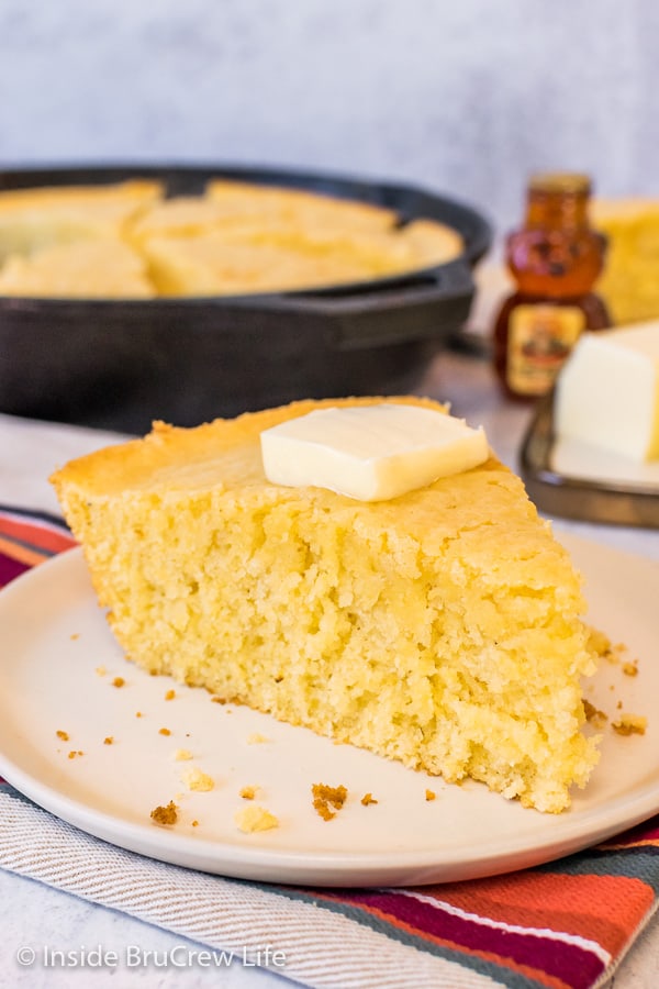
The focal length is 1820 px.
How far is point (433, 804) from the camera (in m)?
0.415
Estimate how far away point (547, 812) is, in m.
0.408
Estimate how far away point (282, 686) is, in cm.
46.1
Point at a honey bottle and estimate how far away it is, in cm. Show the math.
Pixel: (548, 285)
Edge pixels: (526, 399), (570, 173)
Apparent size = sqrt((570 - 526)^2 + (399 - 173)^2) = 230 px
Physical size ≈ 8.9 cm
Depth = focal length * physical size / apparent size = 1820 * 8.9 / 230 = 70.4 cm
